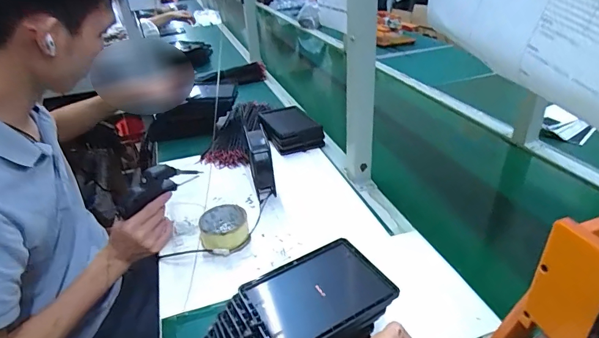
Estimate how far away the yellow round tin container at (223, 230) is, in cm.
68.3
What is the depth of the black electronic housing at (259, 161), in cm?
81.3
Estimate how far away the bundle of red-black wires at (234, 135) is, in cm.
106.7
